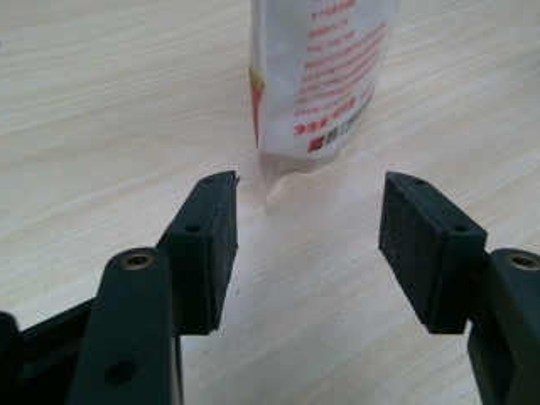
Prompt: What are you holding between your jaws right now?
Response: I'm not holding anything; my jaws are open and there is only empty space between them.

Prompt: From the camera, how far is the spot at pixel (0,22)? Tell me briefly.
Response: Looks like 10.4 inches.

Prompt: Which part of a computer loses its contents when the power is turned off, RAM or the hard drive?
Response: RAM.

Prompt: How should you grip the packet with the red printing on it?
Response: Close the jaws gently around its sides so the soft packaging isn't crushed or torn.

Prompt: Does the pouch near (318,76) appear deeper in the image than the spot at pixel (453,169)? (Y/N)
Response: N

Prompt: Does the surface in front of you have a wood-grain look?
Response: Yes, it does.

